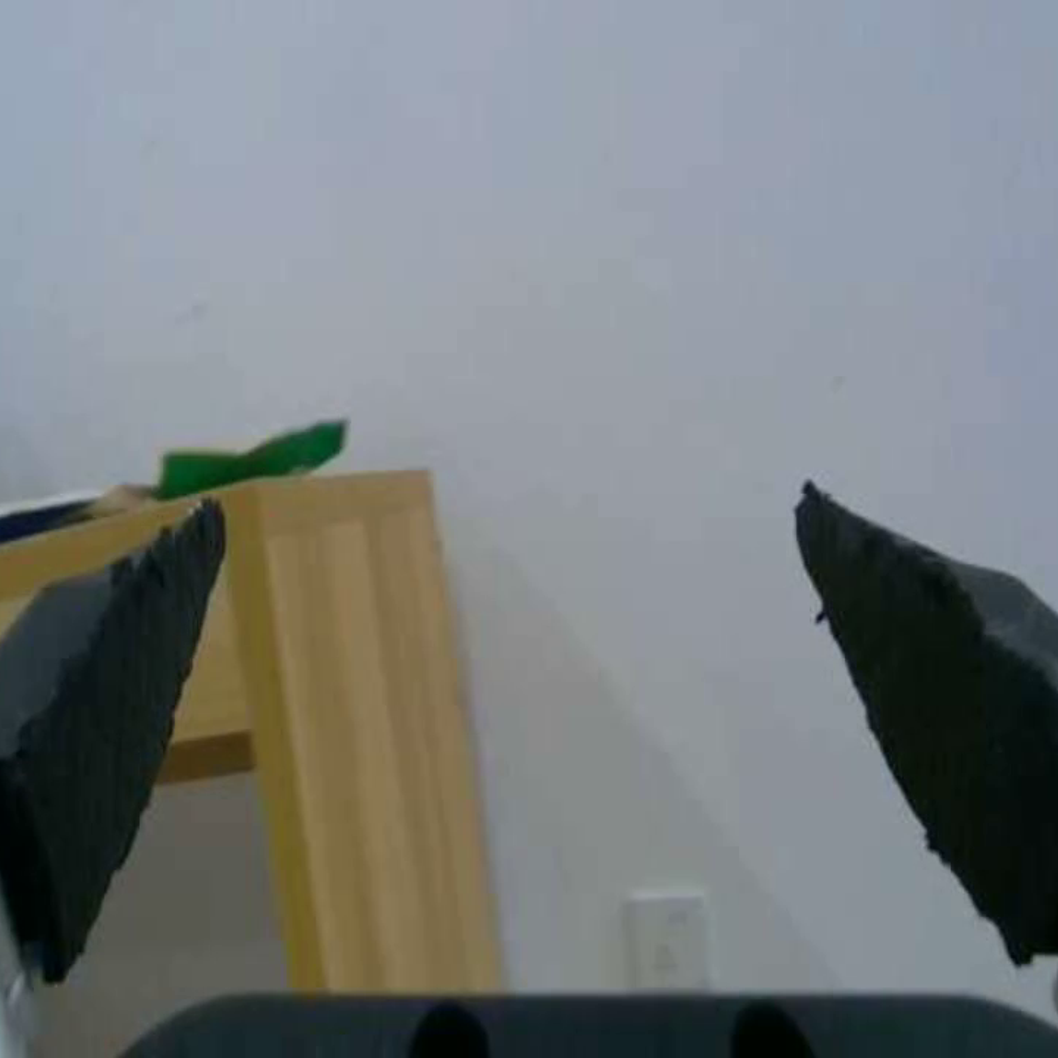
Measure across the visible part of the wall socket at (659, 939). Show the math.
True size ~ 9.1 cm
Opposite edges: (627, 941), (711, 938)
Apparent size = sqrt((711 - 627)**2 + (941 - 938)**2) = 84 px
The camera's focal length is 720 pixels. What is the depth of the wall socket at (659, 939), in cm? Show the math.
Depth = focal length * true size / apparent size = 720 * 9.1 / 84 = 78.0 cm
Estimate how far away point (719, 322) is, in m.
0.752
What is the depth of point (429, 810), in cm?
60.6
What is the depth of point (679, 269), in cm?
75.7
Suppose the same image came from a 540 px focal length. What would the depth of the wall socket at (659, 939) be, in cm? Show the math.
Depth = focal length * true size / apparent size = 540 * 9.1 / 84 = 58.5 cm
